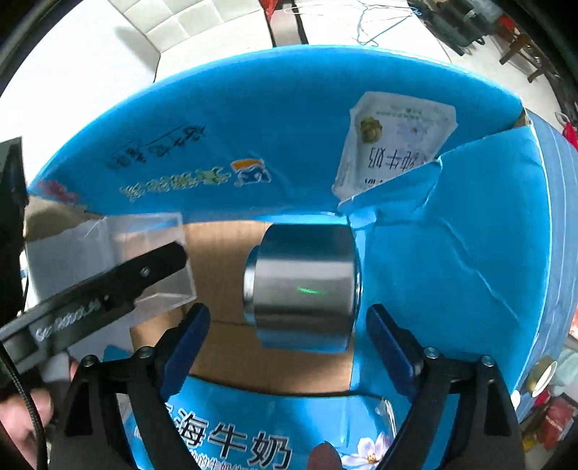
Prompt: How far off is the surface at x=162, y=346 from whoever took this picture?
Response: In camera coordinates, the surface at x=162, y=346 has a depth of 3.0in.

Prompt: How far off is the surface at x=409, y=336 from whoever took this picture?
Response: In camera coordinates, the surface at x=409, y=336 has a depth of 3.3in.

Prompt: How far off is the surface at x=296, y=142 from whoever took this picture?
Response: In camera coordinates, the surface at x=296, y=142 has a depth of 3.6in.

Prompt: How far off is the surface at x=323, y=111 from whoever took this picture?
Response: In camera coordinates, the surface at x=323, y=111 has a depth of 2.9in.

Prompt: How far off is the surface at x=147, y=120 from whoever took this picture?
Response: In camera coordinates, the surface at x=147, y=120 has a depth of 2.9in.

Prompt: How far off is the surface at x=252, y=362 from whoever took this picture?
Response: In camera coordinates, the surface at x=252, y=362 has a depth of 7.3in.

